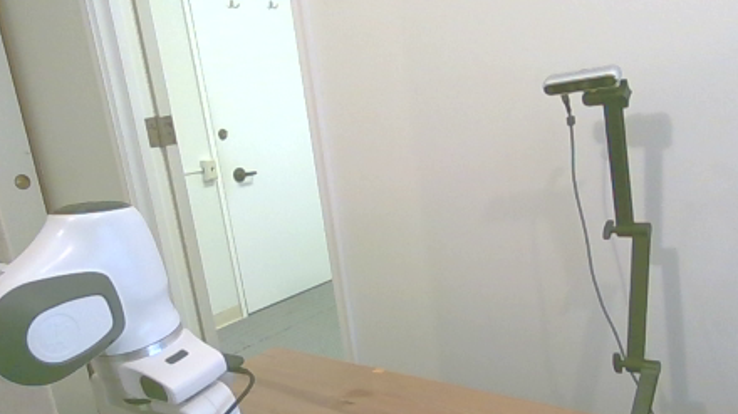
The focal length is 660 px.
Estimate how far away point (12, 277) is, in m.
0.52
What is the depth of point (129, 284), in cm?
58.1
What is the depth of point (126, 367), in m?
0.60
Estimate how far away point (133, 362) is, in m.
0.60
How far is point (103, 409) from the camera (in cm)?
70.7
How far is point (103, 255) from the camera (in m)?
0.56
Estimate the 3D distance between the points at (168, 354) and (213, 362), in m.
0.04
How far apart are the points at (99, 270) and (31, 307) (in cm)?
6.7
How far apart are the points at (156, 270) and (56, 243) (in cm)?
8.9
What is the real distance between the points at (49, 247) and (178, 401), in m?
0.17
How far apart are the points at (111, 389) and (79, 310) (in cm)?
11.6
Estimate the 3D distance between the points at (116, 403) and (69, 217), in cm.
22.3
